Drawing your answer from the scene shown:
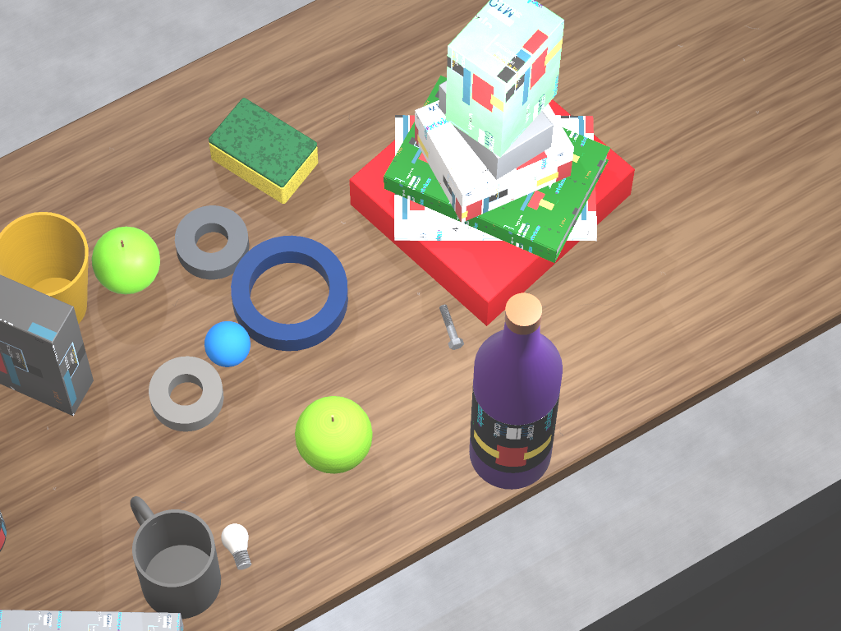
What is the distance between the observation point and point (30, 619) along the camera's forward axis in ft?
7.402

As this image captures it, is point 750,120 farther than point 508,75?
Yes

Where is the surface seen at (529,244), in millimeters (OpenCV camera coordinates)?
(100, -66, 2373)

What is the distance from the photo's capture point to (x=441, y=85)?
2.322 meters

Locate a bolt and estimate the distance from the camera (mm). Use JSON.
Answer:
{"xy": [451, 329], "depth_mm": 2409}

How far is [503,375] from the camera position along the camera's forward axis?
7.100ft

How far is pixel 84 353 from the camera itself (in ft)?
7.659

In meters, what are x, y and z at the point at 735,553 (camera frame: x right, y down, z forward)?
(0.231, 0.175, 1.887)

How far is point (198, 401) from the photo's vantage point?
236.6 cm

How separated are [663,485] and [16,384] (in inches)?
39.90

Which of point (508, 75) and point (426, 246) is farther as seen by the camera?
point (426, 246)

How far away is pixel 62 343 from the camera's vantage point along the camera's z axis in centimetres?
226.2

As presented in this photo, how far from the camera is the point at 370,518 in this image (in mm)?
2338

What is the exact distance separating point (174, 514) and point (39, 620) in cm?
15.1

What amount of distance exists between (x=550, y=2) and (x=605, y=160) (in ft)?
0.756

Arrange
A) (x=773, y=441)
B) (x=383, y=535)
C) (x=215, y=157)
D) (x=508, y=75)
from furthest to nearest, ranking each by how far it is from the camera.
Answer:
1. (x=773, y=441)
2. (x=215, y=157)
3. (x=383, y=535)
4. (x=508, y=75)

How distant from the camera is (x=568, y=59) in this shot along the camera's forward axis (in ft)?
8.361

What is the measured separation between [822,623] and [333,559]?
44.2cm
